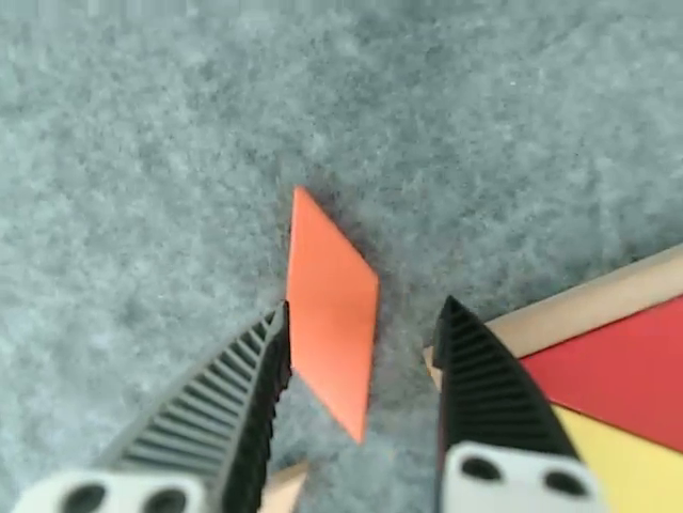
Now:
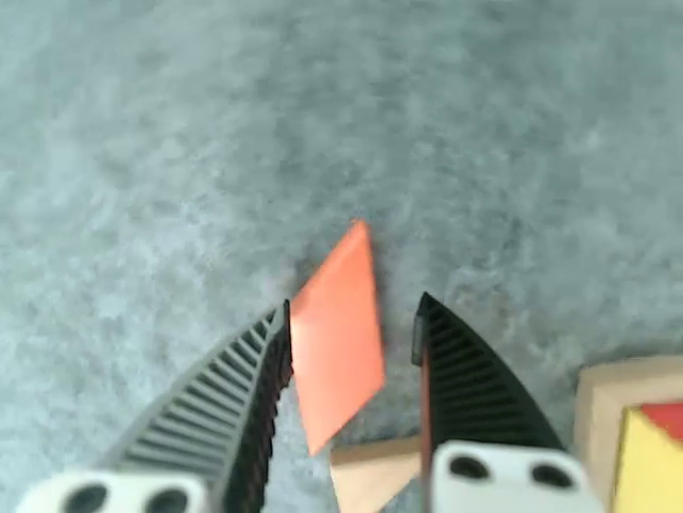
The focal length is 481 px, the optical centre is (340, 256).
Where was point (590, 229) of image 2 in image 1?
[365, 214]
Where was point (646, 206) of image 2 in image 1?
[406, 179]
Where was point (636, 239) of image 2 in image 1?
[413, 211]
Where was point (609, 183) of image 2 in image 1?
[361, 170]
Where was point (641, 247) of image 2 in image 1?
[422, 216]
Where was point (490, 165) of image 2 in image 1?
[251, 187]
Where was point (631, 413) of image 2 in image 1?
hidden
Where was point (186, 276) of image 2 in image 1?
[39, 358]
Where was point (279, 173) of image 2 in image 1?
[85, 248]
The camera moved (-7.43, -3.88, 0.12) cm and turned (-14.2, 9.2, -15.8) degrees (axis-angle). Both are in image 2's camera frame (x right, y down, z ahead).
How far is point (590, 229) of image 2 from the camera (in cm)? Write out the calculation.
Same point in image 1: (365, 214)
Lens distortion: small
Without the rotation = (365, 214) rotated by (14.2, -9.2, 15.8) degrees = (316, 88)
Shift in x = 316 - 590 = -274 px
Pixels from centre = 316 - 340 = -24 px
Depth = (focal length × move right - pixels from centre × move ahead) / shift = (481 × (-7.43) - (-24) × 0.12) / (-274) = (-3573.83 - (-2.88)) / (-274) = -3570.95 / (-274) = 13.0 cm
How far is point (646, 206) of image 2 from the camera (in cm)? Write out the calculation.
Same point in image 1: (406, 179)
Lens distortion: small
Without the rotation = (406, 179) rotated by (14.2, -9.2, 15.8) degrees = (367, 64)
Shift in x = 367 - 646 = -279 px
Pixels from centre = 367 - 340 = 27 px
Depth = (focal length × move right - pixels from centre × move ahead) / shift = (481 × (-7.43) - 27 × 0.12) / (-279) = (-3573.83 - 3.24) / (-279) = -3577.07 / (-279) = 12.8 cm
